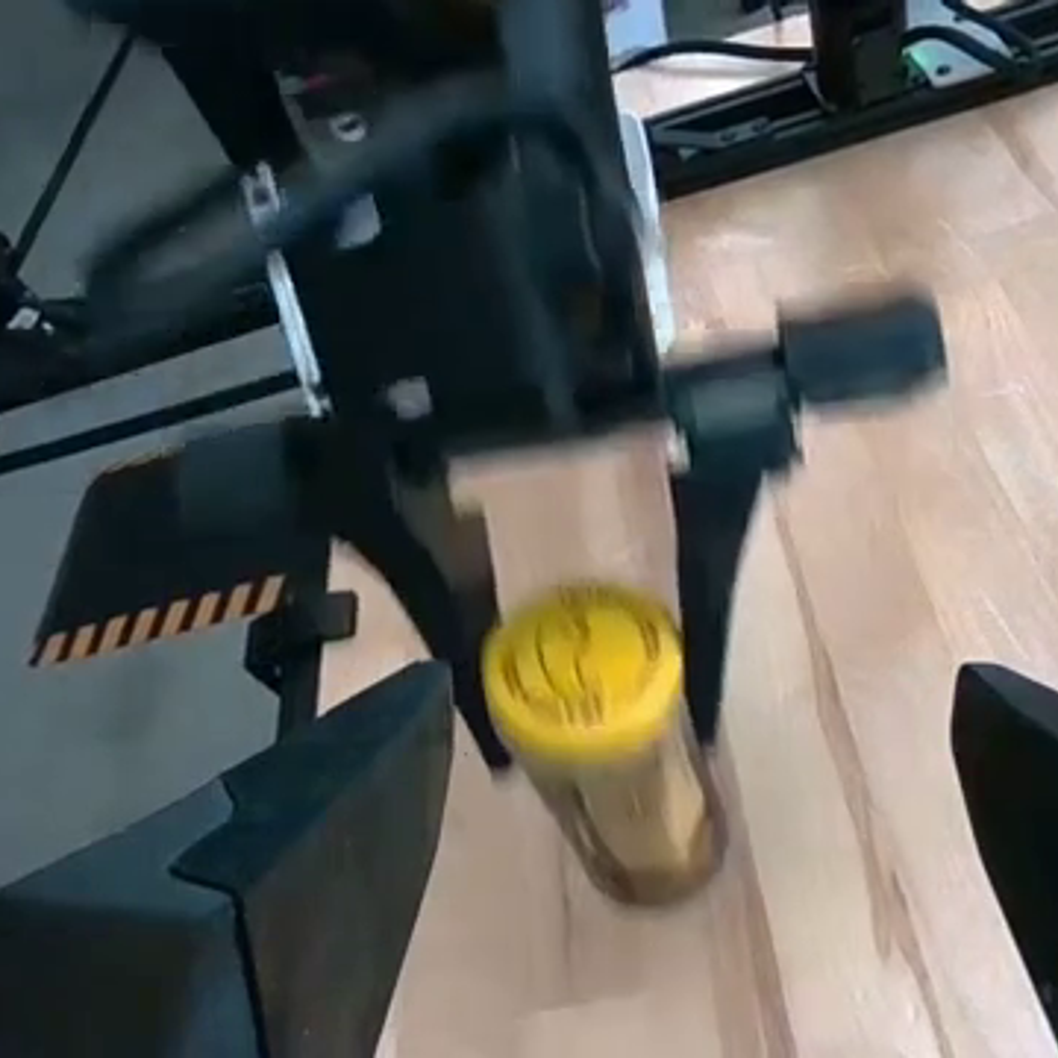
A grasp on the lid at <586, 674> requires a jaw opening of about 4.7 centimetres.
